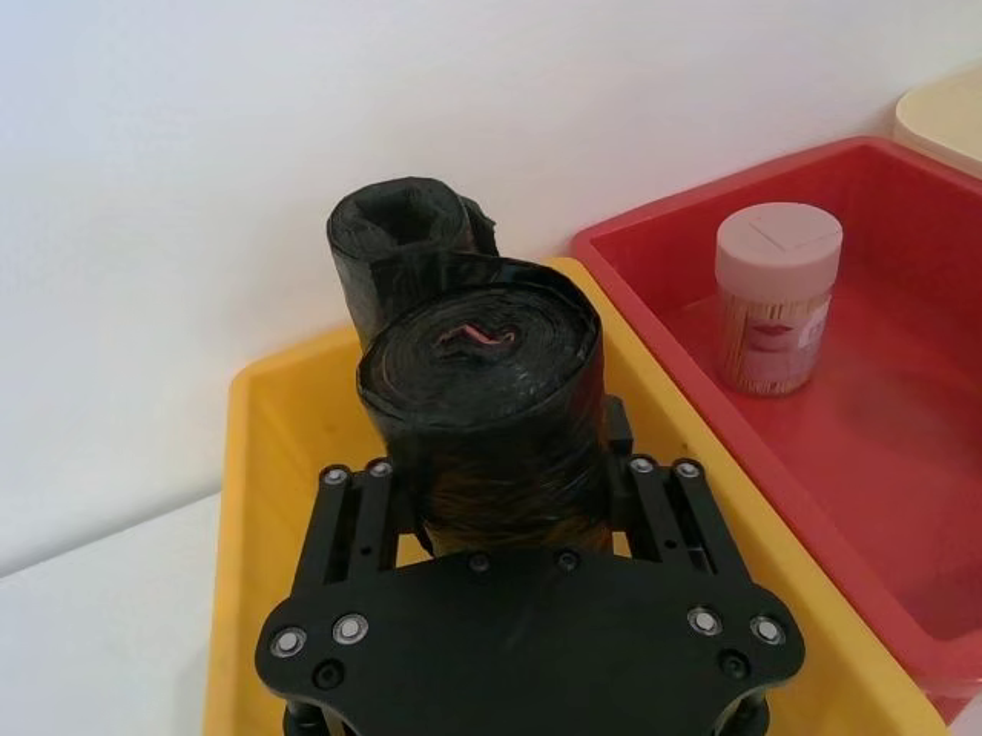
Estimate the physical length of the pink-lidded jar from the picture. ~92 mm
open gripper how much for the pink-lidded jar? ~46 mm
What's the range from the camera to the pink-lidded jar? ~255 mm
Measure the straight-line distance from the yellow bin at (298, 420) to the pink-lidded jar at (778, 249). ~241 mm
